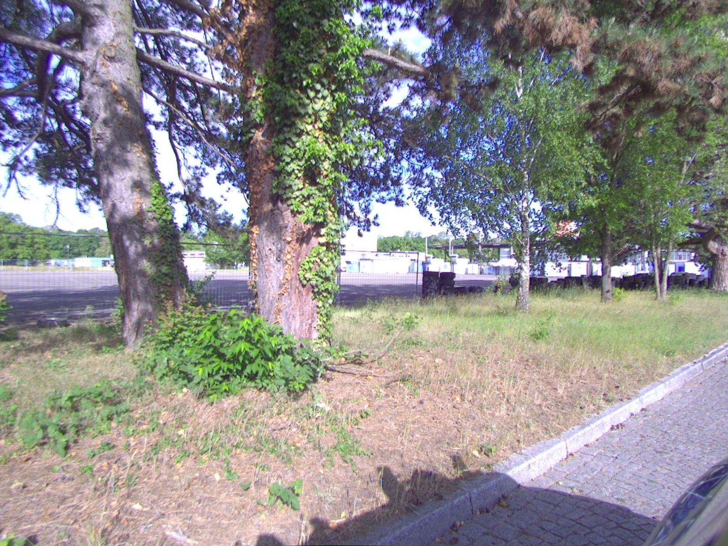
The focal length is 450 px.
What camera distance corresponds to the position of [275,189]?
4.53m

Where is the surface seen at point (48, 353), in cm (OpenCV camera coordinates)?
(-409, 101, 563)

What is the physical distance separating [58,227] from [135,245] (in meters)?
7.29

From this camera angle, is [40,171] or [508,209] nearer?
[40,171]

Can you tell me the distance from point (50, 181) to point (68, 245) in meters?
1.82

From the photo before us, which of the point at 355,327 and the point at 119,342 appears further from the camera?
the point at 355,327

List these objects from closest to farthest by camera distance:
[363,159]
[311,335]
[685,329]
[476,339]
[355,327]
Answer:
[363,159] → [311,335] → [476,339] → [355,327] → [685,329]

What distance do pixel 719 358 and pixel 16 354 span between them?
11085 mm

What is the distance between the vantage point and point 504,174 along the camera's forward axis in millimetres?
15076

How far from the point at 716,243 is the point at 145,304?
95.8 ft

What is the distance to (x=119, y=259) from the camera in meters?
5.47

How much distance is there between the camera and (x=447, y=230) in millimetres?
14292

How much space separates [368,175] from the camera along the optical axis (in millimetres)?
11780

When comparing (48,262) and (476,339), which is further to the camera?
(48,262)

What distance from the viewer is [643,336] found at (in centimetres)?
802

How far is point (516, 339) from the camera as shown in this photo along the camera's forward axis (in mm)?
6903

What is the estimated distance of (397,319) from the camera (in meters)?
9.44

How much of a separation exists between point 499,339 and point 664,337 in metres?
3.31

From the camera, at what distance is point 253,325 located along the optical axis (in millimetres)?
4073

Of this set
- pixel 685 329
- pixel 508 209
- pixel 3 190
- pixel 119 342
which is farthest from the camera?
pixel 508 209

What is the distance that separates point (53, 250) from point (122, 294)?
247 inches

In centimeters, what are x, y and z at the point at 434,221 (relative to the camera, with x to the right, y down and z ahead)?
(206, -146, 1339)

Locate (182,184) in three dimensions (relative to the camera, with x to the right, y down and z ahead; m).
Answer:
(-4.20, -1.97, 10.19)
